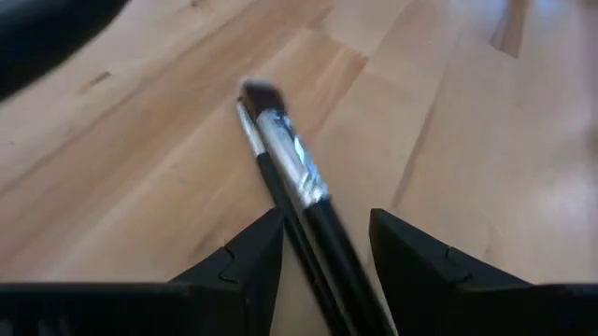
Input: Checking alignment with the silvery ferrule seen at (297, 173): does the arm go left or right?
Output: left
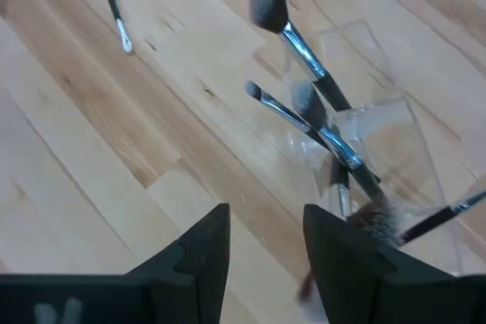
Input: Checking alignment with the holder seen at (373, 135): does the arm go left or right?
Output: right
